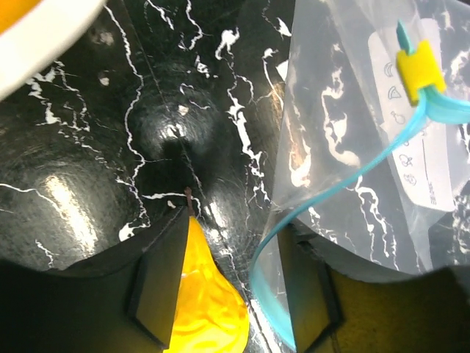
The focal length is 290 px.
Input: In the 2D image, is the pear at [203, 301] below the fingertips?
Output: yes
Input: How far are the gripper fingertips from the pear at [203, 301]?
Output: around 2.1 inches
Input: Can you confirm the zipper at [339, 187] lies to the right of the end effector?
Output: yes
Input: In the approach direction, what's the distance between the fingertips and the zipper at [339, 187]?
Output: around 2.6 inches
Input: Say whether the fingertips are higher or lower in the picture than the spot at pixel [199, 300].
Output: higher
